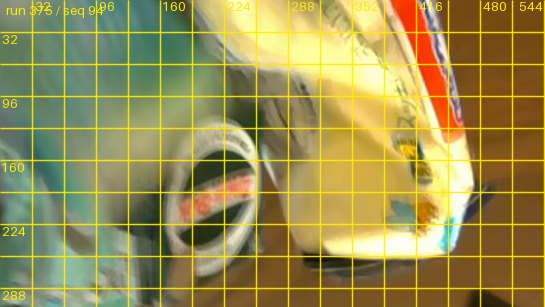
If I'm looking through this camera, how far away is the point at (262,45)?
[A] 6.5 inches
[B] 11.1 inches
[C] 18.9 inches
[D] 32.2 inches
[A]
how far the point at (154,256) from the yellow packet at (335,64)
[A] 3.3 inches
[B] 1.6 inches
[A]
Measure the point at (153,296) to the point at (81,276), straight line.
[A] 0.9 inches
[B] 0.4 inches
[A]
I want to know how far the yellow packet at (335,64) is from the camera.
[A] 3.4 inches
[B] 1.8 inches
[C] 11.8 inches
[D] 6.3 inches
[D]
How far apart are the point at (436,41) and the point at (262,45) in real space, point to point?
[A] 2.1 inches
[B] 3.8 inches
[A]
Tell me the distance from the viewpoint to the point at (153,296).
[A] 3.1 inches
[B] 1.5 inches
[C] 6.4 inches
[C]
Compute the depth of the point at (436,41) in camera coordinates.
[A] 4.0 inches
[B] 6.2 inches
[B]
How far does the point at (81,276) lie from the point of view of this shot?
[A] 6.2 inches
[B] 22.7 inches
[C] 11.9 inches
[A]
